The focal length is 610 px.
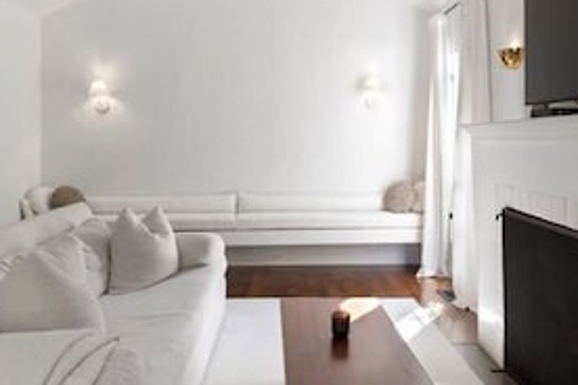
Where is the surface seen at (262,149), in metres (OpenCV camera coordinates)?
(-0.27, -0.46, 6.30)

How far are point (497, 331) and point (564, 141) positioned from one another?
1.29 meters

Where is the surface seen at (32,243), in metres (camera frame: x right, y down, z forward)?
(-1.29, 0.25, 3.12)

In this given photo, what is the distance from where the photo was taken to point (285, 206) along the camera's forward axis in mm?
6186

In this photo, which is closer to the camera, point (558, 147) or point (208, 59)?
point (558, 147)

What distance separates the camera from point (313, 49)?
6.25 metres

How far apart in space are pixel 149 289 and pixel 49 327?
1348mm

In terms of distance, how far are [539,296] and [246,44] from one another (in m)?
4.28

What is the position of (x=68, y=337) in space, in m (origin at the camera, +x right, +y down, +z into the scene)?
(-0.62, 0.40, 1.74)

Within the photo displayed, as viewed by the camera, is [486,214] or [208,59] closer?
[486,214]

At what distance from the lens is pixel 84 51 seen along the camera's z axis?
20.6ft

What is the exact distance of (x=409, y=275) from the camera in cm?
560

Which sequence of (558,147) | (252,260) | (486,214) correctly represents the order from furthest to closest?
(252,260) > (486,214) > (558,147)

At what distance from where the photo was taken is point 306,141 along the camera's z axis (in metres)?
6.29

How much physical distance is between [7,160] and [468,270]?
4.15 metres

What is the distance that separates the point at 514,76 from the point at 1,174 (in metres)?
4.37

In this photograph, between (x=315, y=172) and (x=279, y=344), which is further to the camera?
(x=315, y=172)

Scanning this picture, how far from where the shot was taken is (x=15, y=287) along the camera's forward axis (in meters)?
2.01

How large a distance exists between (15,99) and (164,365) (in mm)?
4364

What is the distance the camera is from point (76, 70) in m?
6.30

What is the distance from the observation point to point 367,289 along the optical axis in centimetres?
500

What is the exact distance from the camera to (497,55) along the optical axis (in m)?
4.09

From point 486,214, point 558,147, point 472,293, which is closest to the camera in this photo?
point 558,147
